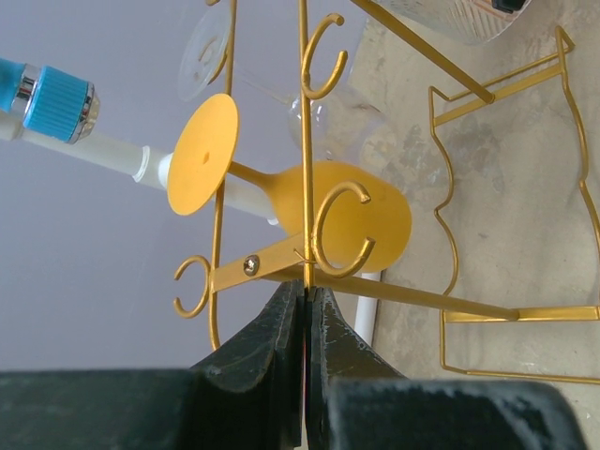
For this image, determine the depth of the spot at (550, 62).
42.2cm.
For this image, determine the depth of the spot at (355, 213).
29.4cm.
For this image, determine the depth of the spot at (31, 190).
50.6cm.
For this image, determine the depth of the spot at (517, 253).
40.7cm.
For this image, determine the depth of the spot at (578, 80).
39.5cm.
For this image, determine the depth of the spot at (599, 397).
32.6cm.
